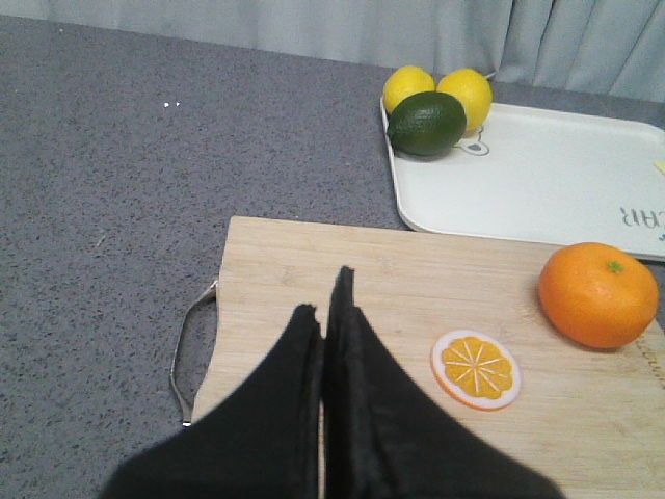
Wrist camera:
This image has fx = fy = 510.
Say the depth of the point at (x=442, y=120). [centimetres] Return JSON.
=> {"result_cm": 51}
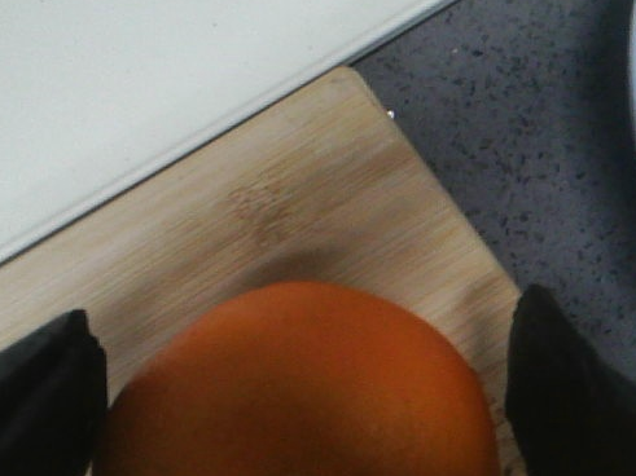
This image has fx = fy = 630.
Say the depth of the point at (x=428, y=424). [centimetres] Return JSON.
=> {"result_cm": 10}
